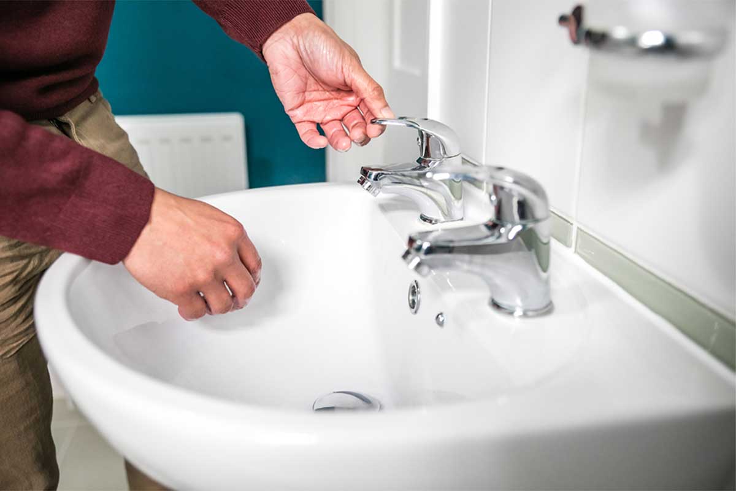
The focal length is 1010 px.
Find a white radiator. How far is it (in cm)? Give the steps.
Location: (191, 151)
Endpoints: (115, 118), (246, 164)
Apparent size = sqrt((246 - 115)**2 + (164 - 118)**2) = 139 px
Physical size ~ 32.7 cm
Distance = focal length * physical size / apparent size = 1010 * 32.7 / 139 = 237.6 cm
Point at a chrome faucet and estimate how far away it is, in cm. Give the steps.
Location: (494, 240)
Endpoints: (443, 169), (548, 311)
Apparent size = sqrt((548 - 443)**2 + (311 - 169)**2) = 177 px
Physical size ~ 16.1 cm
Distance = focal length * physical size / apparent size = 1010 * 16.1 / 177 = 91.9 cm
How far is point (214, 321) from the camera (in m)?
1.17
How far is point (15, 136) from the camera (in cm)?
92.3
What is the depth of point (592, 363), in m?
0.87
